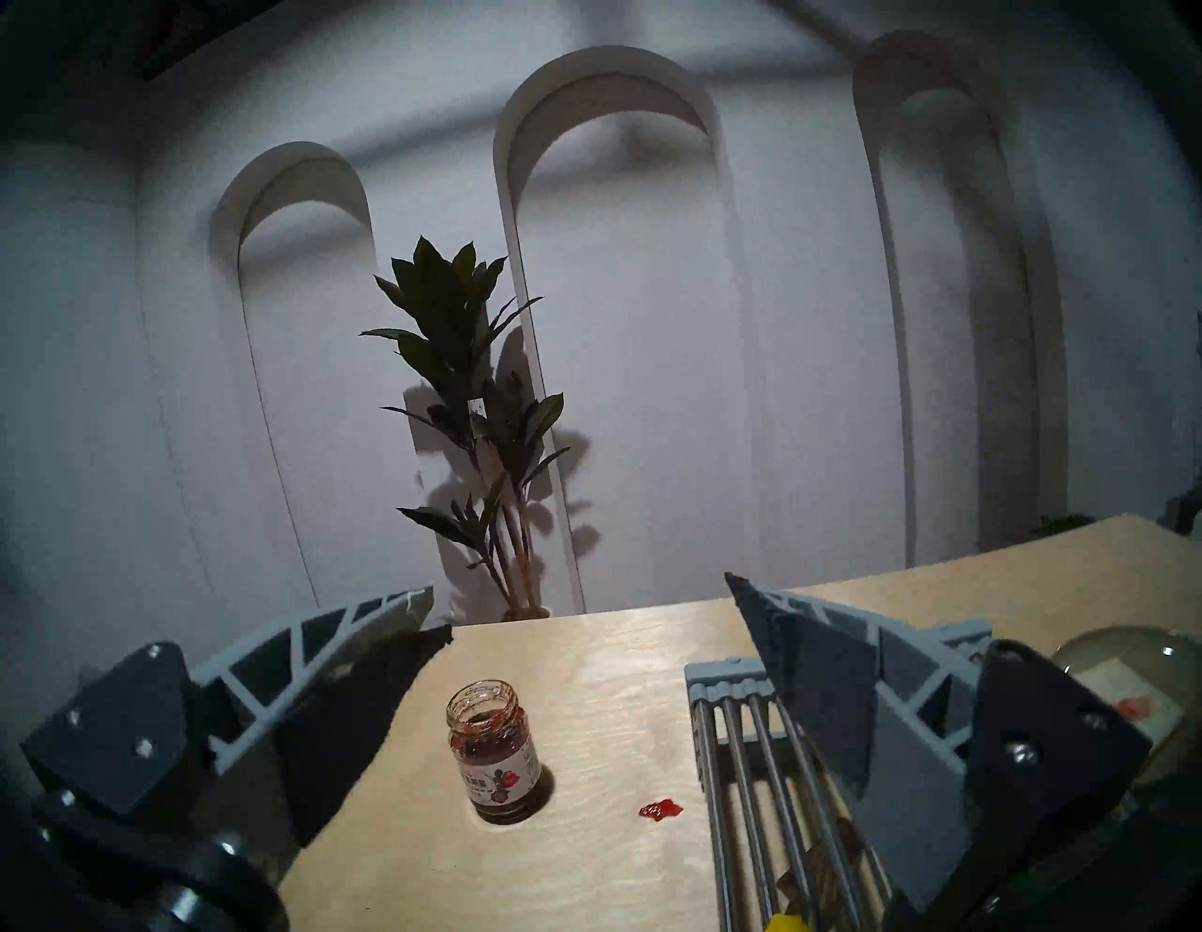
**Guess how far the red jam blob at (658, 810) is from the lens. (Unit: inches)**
about 11.4 in

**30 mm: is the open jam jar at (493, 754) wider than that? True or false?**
true

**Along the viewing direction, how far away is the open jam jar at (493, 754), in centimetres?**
about 28.3 cm

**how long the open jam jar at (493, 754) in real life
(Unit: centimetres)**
about 10.0 cm

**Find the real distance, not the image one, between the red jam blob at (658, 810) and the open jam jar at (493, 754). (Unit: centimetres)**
about 12.1 cm

